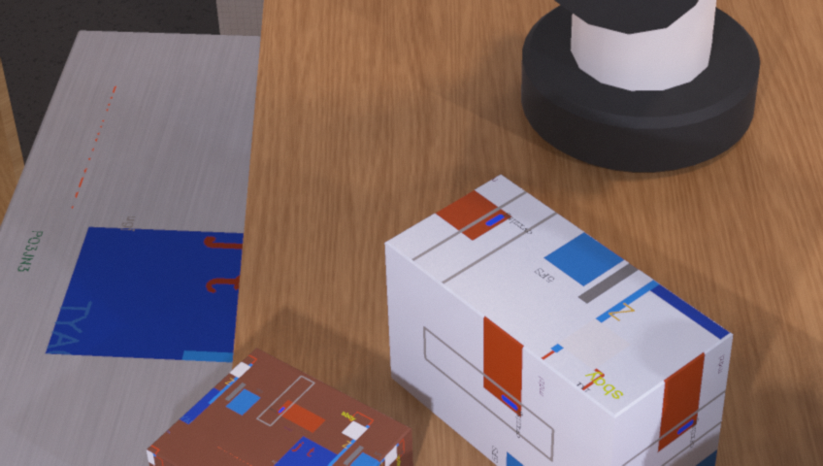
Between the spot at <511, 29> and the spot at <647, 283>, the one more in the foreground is the spot at <647, 283>.
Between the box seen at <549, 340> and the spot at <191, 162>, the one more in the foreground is the box seen at <549, 340>.
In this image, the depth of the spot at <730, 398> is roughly 758 mm.
